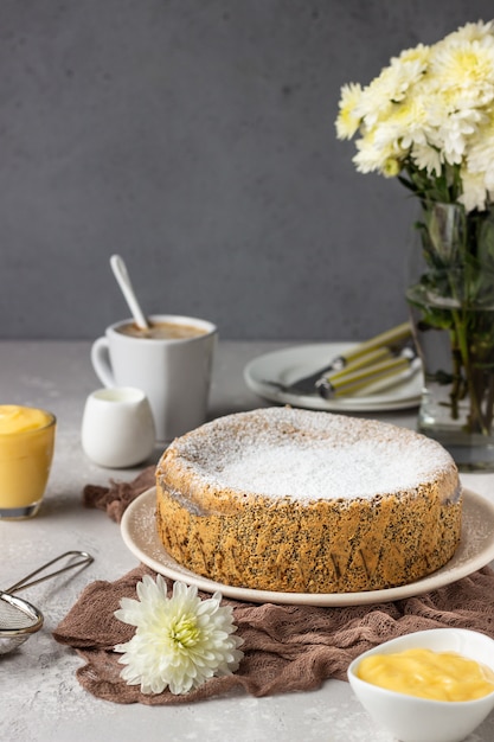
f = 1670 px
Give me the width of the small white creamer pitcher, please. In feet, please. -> approximately 0.2 feet
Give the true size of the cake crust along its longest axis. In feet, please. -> approximately 0.7 feet
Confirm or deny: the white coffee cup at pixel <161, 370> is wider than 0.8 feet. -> no
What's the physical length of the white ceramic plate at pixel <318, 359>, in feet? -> approximately 0.5 feet
